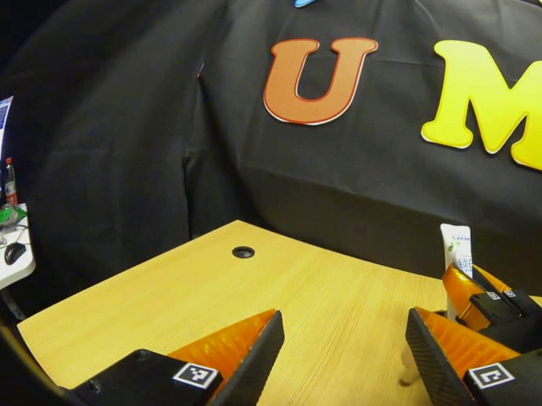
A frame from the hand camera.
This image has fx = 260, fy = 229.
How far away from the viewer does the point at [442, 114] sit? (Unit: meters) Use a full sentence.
From the viewpoint of this photo, the point at [442, 114] is 0.386 meters away.

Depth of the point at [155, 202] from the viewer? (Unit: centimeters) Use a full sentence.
The distance from the camera to the point at [155, 202] is 68.6 centimeters.

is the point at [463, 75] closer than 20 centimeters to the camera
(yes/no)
no

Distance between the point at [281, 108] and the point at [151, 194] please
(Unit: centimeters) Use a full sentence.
The point at [281, 108] and the point at [151, 194] are 44.0 centimeters apart.

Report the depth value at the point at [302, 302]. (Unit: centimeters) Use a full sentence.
The distance from the camera to the point at [302, 302] is 40.4 centimeters.

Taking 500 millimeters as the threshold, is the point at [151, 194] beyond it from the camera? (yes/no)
yes

